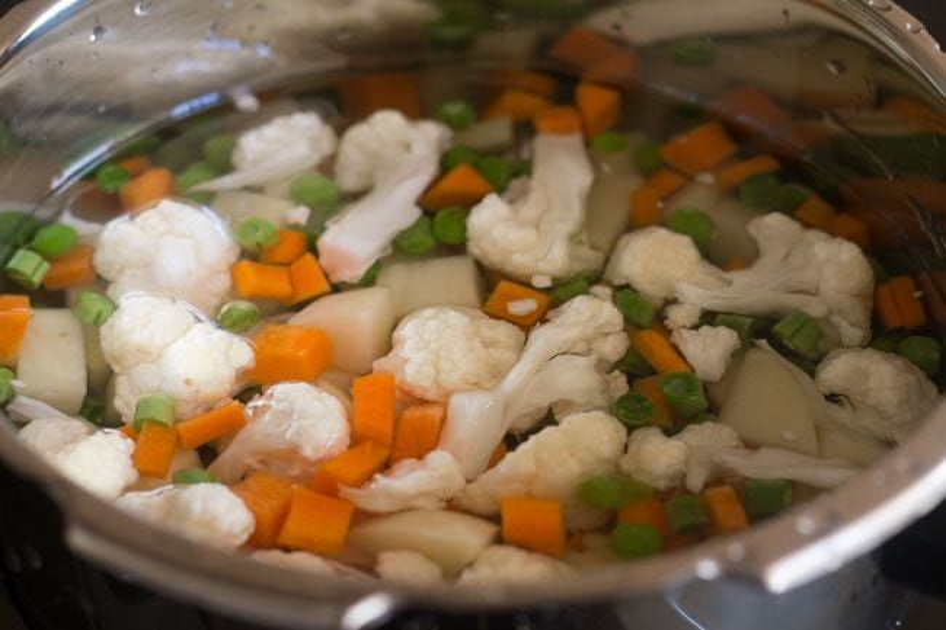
depth from camera for the white cauliflower piece at 795,280
Answer in millimetres. 427
For a two-finger grasp, how wide is the chopped vegetable at 290,354, in millimetres? 12
How long is the white cauliflower piece at 795,280, in millimetres? 44
How much does the white potato piece at 427,536 measure along its longest side, in millimetres? 30
Distance, the chopped vegetable at 290,354 to the white potato piece at 427,536, in millimetres? 58
